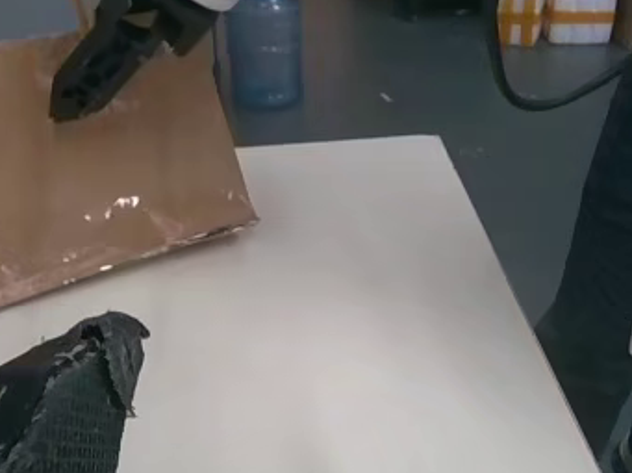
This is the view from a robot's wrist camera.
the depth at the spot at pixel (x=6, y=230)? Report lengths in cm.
39.4 cm

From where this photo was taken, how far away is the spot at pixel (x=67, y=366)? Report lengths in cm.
8.0 cm

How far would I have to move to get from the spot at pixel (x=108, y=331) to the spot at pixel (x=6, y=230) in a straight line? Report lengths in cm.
33.1 cm

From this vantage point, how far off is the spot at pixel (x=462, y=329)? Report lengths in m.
0.384 m

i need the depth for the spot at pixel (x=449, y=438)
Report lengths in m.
0.320 m

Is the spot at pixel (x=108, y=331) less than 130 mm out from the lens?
Yep

